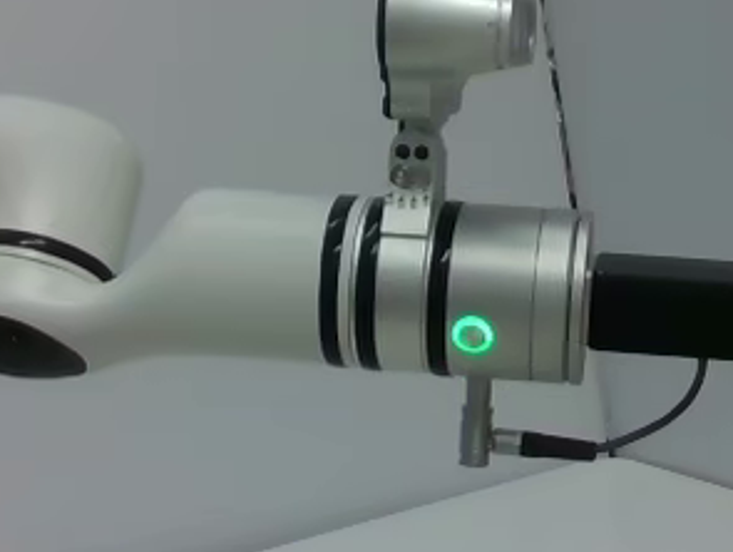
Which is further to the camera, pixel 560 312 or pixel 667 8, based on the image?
pixel 667 8

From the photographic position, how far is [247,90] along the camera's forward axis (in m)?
0.92

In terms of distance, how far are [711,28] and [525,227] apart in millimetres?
383

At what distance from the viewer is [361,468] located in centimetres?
95.5

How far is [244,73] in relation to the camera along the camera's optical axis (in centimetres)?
91.4

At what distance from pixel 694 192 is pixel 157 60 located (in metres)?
0.32

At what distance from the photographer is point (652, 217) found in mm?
908

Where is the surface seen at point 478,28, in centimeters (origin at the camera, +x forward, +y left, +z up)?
(45.2, -3.4, 7.5)

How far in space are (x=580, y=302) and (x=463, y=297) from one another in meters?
0.04

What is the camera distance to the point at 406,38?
0.46 meters

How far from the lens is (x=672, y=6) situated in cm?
84.2

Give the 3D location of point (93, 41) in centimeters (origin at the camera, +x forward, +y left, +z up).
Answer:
(88.4, 15.8, 13.6)

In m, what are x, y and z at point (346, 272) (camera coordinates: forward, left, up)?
(0.473, 0.006, 0.001)

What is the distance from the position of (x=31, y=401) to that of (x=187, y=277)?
42.5cm

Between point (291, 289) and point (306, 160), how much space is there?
1.506 ft

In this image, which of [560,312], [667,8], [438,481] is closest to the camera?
[560,312]

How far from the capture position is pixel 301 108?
0.93 meters

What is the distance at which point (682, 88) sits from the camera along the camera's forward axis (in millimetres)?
850

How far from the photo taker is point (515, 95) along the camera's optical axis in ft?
3.19

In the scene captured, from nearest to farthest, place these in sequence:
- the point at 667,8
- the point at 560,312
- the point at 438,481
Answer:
the point at 560,312 → the point at 667,8 → the point at 438,481

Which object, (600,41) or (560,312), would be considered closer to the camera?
(560,312)

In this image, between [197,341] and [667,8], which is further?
[667,8]

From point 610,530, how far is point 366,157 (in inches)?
10.83
